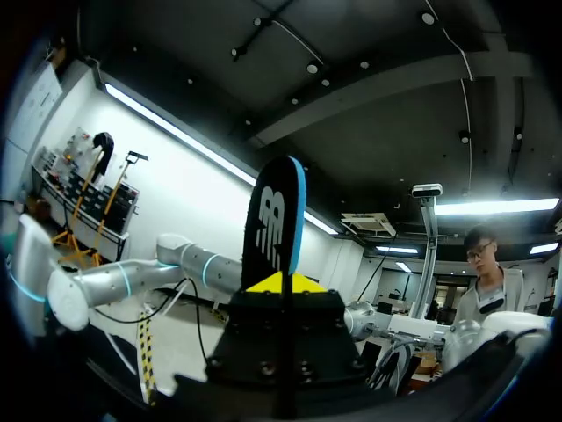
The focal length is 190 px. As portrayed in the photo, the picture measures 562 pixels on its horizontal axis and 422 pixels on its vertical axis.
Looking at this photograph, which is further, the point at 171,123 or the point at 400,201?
the point at 400,201

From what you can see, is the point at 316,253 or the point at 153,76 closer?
the point at 153,76

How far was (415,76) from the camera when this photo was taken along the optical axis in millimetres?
1038

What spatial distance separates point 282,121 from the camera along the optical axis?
96.70 inches

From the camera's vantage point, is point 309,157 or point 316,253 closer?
point 309,157

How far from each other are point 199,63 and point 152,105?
1.042 metres

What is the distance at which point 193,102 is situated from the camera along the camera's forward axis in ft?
8.487

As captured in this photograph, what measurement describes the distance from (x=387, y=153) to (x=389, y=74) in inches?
63.81

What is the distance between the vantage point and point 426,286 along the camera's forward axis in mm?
472

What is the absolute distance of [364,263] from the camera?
5.897 m

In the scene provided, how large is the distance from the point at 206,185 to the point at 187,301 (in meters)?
2.138

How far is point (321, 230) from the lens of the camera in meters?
4.925

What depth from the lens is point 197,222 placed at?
2918 millimetres

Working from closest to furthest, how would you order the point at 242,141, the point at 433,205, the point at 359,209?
the point at 433,205 < the point at 242,141 < the point at 359,209

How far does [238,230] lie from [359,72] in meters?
3.146

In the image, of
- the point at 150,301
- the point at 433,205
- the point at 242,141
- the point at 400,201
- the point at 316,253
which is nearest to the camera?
the point at 433,205

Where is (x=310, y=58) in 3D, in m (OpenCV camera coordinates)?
(0.306, -1.777, 1.671)

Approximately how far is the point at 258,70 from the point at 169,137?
6.279 ft

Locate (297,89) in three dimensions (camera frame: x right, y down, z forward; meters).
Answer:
(0.172, -1.636, 2.195)

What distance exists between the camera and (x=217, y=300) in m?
3.112

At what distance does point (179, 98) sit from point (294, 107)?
6.711 ft

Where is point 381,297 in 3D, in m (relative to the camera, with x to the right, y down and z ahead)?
(3.610, 3.373, 5.635)

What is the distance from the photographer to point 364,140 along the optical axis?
8.475ft
